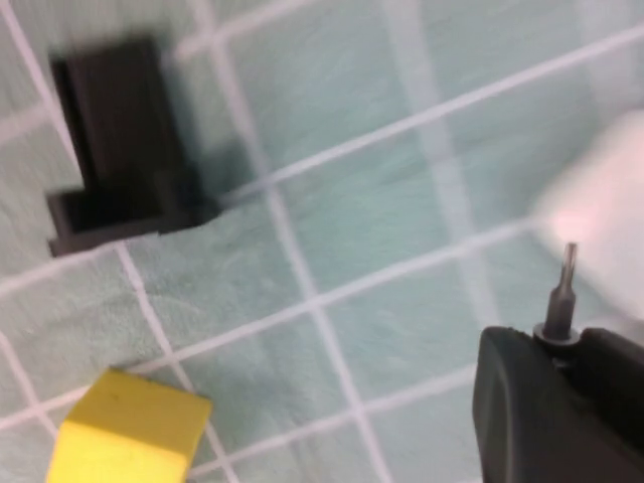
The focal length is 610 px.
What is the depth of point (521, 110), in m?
0.17
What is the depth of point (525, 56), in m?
0.16
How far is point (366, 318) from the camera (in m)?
0.19
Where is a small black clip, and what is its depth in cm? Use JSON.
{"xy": [122, 141], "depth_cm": 16.1}
